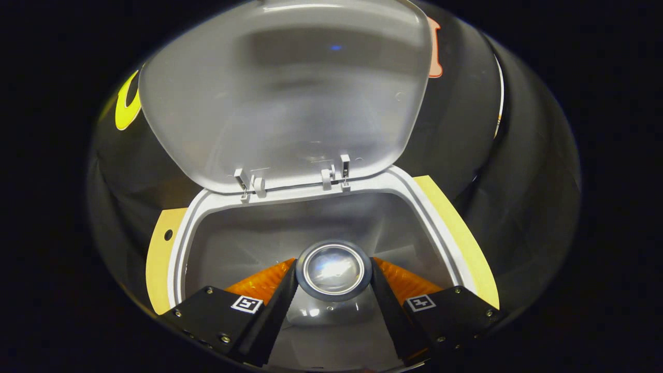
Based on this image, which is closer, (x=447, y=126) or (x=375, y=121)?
(x=375, y=121)

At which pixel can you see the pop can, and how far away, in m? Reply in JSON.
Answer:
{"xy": [334, 270], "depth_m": 0.118}

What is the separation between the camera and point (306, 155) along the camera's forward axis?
0.377 feet

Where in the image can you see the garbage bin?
[178,248]

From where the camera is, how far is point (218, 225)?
134 mm

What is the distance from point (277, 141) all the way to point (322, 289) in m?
0.13

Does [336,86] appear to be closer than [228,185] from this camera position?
Yes

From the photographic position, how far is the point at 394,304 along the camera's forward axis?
0.230ft

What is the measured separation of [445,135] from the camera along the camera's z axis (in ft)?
1.36

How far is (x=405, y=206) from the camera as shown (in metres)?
0.12

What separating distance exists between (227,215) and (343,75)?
0.16 meters

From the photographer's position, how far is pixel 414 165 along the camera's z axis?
1.678 ft

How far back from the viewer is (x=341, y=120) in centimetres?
9.3

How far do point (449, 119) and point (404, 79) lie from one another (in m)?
0.47

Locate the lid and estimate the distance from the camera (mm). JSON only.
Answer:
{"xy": [279, 93], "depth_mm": 72}

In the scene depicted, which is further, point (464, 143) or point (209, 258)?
point (464, 143)

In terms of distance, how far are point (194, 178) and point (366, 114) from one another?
146mm

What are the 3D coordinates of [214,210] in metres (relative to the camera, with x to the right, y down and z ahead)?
(-0.105, 0.018, 0.121)

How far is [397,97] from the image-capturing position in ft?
0.26

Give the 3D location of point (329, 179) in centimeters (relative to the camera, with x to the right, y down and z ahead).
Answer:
(-0.2, -1.1, 13.0)
